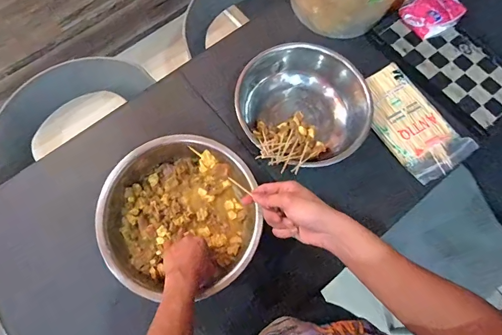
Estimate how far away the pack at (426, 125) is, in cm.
80.6
